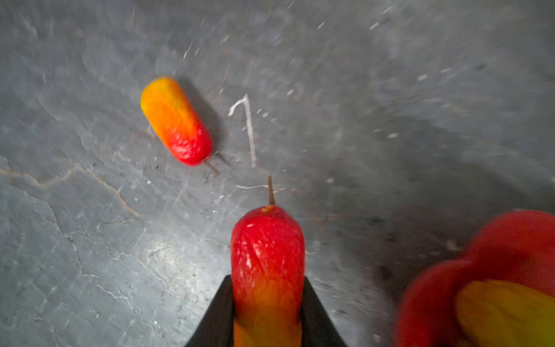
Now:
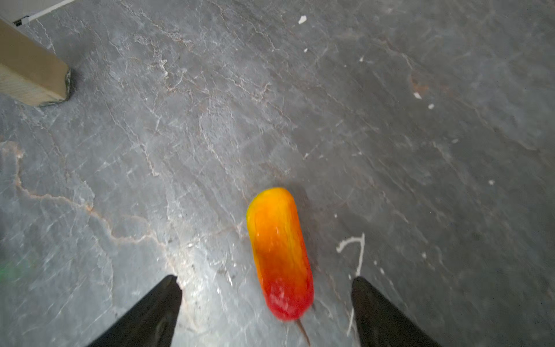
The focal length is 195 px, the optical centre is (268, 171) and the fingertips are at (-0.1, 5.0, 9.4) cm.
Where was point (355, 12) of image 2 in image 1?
out of view
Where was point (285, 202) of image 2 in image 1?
[165, 84]
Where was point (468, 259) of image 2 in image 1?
[318, 82]
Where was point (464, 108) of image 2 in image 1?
out of view
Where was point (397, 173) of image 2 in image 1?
[256, 43]
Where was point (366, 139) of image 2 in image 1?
[228, 25]
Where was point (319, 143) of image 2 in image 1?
[192, 42]
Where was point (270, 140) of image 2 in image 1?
[152, 54]
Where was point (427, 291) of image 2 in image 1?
[297, 115]
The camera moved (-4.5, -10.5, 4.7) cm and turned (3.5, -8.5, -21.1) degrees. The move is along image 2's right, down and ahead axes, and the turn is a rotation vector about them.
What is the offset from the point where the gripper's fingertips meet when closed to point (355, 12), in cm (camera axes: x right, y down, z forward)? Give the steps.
Match in image 1: out of view, so can't triangulate
Depth ≈ 18.9 cm
Right of the camera ≈ 8.5 cm
Down from the camera ≈ -14.5 cm
From the fingertips = (right, down, depth) - fingertips = (8.5, -14.5, 18.9) - (-0.1, 5.0, 9.4) = (8.6, -19.5, 9.5) cm
If I closed now, would that point be between the fingertips? no
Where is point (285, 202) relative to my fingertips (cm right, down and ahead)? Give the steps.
Match in image 1: (165, 84)
Lens distortion: small
Corrected for the turn = (165, 84) rotated by (-3.5, 8.5, 21.1) degrees = (233, 78)
Parallax in y = 78 - 202 = -124 px
Pixels from centre = 78 - 171 = -93 px
Depth = (focal length × move down - pixels from centre × move ahead) / parallax = (195 × (-10.5) - (-93) × 4.7) / (-124) = (-2047.5 - (-437.1)) / (-124) = -1610.4 / (-124) = 13.0 cm
Right of the camera ≈ 1.1 cm
Down from the camera ≈ 1.9 cm
From the fingertips = (right, down, depth) - fingertips = (1.1, 1.9, 13.0) - (-0.1, 5.0, 9.4) = (1.2, -3.1, 3.6) cm
If I closed now, would that point be between the fingertips? no
